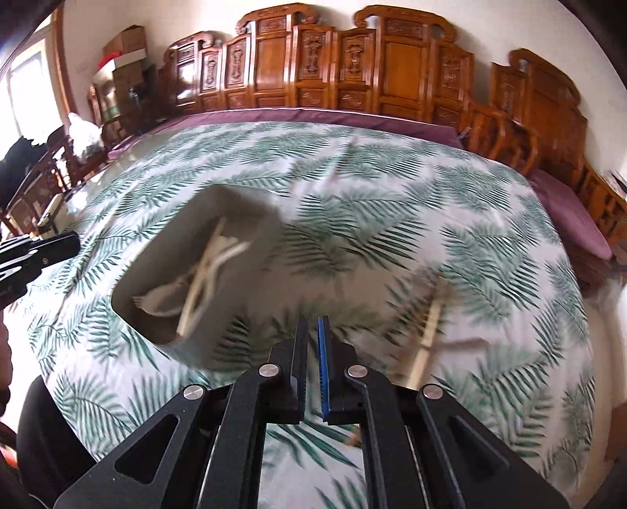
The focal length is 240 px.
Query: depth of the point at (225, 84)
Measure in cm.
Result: 112.8 cm
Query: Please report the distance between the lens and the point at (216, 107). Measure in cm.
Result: 123.9 cm
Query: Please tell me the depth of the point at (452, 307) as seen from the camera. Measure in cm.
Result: 22.7 cm
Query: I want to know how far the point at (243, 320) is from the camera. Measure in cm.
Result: 23.0 cm
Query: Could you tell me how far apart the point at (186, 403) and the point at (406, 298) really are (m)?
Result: 0.226 m
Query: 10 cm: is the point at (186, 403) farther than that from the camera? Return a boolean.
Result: false
